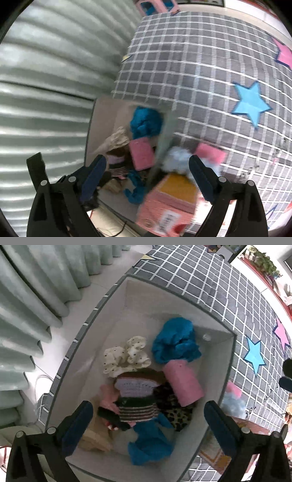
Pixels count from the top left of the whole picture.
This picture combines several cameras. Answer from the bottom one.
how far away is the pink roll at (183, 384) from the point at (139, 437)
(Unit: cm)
about 13.0 cm
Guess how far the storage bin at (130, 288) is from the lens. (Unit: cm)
about 19.1 cm
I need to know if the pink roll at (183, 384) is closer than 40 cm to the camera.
yep
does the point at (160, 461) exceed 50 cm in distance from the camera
nope
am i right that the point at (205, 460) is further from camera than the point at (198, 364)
nope
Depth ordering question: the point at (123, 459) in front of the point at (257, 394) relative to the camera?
yep
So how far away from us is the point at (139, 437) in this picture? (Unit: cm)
about 21.6 cm
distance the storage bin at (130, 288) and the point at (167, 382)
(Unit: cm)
about 16.7 cm
